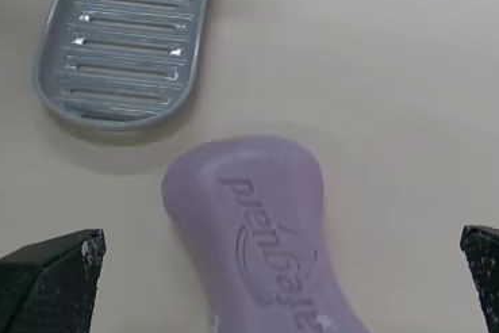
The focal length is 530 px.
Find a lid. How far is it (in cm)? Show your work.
Pixel: (119, 45)
Opposite edges: (50, 12), (199, 47)
Apparent size = √((199 - 50)² + (47 - 12)²) = 153 px
Real size ≈ 6.1 cm
Depth = focal length × real size / apparent size = 530 × 6.1 / 153 = 21.1 cm
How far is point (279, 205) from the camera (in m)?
0.14
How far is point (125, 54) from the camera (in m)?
0.21
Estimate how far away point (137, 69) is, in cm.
20.5
